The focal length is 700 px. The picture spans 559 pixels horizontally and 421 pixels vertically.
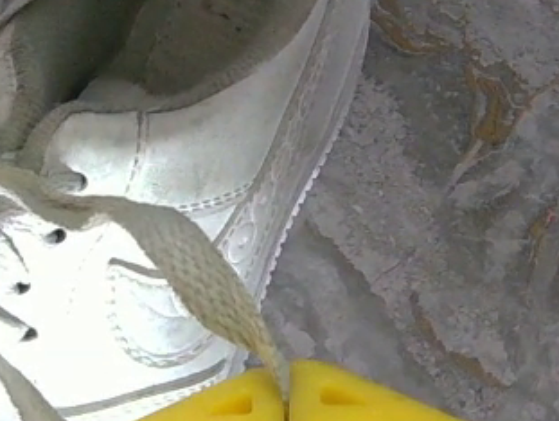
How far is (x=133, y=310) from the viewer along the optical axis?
162 millimetres

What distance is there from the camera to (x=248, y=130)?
0.157 m

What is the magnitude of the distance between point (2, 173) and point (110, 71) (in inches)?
3.22

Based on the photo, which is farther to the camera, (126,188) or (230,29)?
(230,29)

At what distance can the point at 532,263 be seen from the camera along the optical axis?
23.0cm

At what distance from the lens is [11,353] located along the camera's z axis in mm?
155

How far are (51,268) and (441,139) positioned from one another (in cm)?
14.3

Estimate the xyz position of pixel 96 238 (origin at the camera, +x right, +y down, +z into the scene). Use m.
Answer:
(-0.038, 0.006, 0.147)

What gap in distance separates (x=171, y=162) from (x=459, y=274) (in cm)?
12.1

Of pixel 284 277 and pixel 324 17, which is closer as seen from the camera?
pixel 324 17

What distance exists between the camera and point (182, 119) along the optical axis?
14.5cm

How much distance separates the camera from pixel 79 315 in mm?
155

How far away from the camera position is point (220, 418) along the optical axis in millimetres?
79

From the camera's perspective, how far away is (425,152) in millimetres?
238

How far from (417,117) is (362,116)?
0.019 m

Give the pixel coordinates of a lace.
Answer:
(187, 270)

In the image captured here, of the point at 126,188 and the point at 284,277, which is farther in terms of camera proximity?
the point at 284,277

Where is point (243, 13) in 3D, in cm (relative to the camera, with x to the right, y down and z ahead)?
(-1.1, -6.3, 21.9)
